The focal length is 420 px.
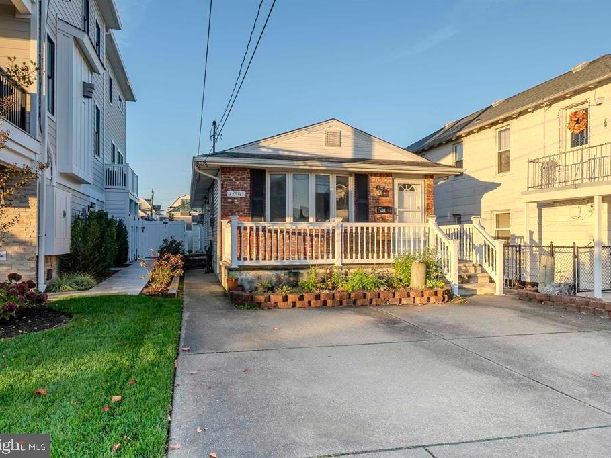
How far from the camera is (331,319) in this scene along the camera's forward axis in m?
6.83

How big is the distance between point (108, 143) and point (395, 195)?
460 inches

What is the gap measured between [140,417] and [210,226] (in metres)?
13.6

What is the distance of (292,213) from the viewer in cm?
1099

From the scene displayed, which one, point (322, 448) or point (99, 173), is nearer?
point (322, 448)

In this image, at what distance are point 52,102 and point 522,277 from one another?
1264cm

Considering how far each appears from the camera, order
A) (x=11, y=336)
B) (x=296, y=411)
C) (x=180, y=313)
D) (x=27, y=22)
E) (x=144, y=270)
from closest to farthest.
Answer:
(x=296, y=411) → (x=11, y=336) → (x=180, y=313) → (x=27, y=22) → (x=144, y=270)

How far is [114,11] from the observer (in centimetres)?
1582

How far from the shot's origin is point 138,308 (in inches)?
278

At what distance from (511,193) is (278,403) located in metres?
11.5

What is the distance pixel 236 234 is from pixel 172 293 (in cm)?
185

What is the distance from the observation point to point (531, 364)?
4.42 m

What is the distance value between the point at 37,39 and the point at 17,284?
5.30 meters

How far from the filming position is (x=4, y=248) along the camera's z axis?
28.5 ft

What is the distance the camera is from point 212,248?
14.8m

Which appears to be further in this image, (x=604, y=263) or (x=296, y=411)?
(x=604, y=263)

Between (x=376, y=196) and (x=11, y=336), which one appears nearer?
(x=11, y=336)

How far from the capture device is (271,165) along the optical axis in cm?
1034

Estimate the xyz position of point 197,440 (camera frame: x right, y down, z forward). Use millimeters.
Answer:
(-709, 1389, 2769)

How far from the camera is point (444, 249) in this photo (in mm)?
9572

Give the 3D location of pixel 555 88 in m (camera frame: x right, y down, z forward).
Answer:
(6.87, -3.85, 11.22)

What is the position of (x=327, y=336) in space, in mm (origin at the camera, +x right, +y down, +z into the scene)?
(305, 1461, 5680)

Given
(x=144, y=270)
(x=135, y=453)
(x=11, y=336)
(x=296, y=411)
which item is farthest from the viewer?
(x=144, y=270)
